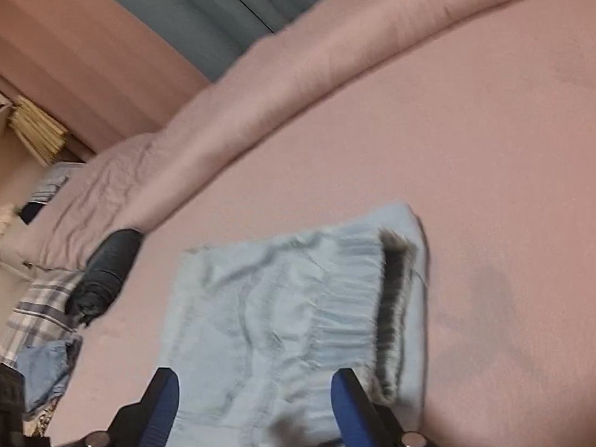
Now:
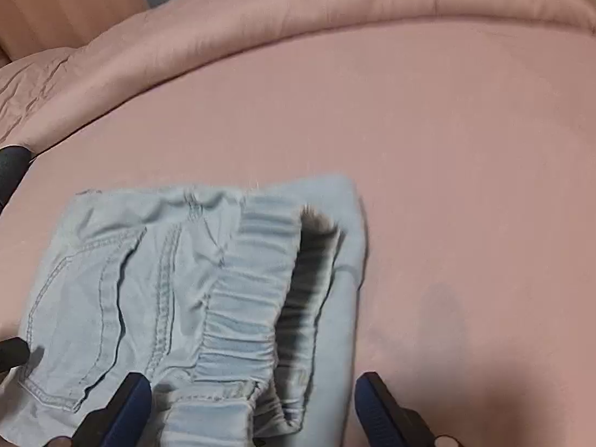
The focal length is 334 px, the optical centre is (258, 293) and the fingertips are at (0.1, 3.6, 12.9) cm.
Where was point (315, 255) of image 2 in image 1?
[395, 266]
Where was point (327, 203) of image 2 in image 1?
[393, 224]
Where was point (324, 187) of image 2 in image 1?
[386, 212]
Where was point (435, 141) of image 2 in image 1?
[476, 142]
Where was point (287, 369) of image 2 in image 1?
[383, 357]
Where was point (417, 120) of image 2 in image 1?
[459, 129]
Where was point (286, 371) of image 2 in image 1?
[382, 358]
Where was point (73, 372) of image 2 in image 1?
[214, 390]
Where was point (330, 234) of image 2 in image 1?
[404, 248]
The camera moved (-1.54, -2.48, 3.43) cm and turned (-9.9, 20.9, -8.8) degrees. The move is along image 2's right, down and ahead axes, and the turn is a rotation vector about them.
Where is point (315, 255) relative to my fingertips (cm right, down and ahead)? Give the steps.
Same point in image 1: (395, 266)
Lens distortion: too large to triangulate
Estimated depth ~ 15.0 cm
Right of the camera = (x - centre x) * depth / focal length = (315 - 258) * 15.0 / 334 = 2.6 cm
Down from the camera = (y - centre y) * depth / focal length = (255 - 293) * 15.0 / 334 = -1.7 cm
From the fingertips = (right, down, depth) - fingertips = (2.6, -1.7, 15.0) - (0.1, 3.6, 12.9) = (2.5, -5.3, 2.1) cm
Between the fingers? no
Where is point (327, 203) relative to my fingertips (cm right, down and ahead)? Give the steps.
Same point in image 1: (393, 224)
Lens distortion: too large to triangulate
Estimated depth ~ 17.2 cm
Right of the camera ~ 3.7 cm
Down from the camera ~ -4.8 cm
From the fingertips = (right, down, depth) - fingertips = (3.7, -4.8, 17.2) - (0.1, 3.6, 12.9) = (3.6, -8.4, 4.3) cm
Between the fingers? no
